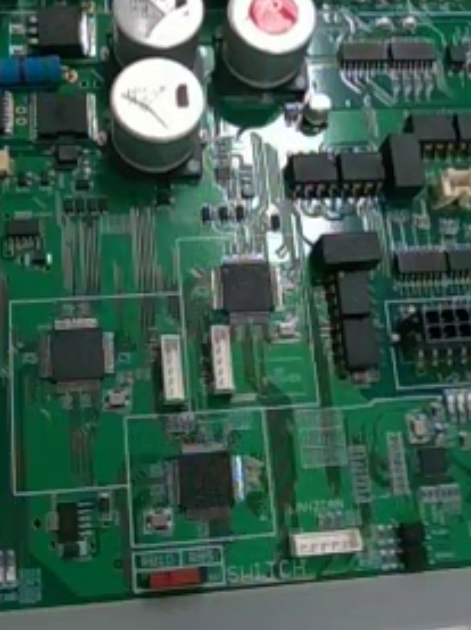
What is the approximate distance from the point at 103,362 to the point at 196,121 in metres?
0.05

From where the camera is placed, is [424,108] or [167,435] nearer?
[167,435]

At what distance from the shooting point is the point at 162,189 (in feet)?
0.58

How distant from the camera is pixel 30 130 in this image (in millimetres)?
177

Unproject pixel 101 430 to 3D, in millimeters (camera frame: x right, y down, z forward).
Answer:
(-25, 21, 165)

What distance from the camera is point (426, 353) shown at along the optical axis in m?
0.18

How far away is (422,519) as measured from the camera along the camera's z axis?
0.553 ft

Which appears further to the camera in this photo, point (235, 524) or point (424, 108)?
point (424, 108)

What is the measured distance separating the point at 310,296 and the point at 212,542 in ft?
0.17

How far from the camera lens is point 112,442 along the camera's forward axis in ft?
0.54

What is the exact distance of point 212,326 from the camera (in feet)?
0.55

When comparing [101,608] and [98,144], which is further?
[98,144]

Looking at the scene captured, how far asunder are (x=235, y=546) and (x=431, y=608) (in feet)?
0.12

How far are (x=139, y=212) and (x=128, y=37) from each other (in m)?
0.03

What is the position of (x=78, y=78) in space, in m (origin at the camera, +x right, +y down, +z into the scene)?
(-0.032, -0.049, 0.182)

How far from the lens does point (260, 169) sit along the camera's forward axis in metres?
0.18

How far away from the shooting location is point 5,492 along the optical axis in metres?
0.16

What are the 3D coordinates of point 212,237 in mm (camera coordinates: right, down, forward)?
(-5, -15, 177)

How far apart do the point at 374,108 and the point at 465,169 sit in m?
0.02

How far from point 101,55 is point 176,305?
0.184 ft

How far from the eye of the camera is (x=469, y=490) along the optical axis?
0.17 m
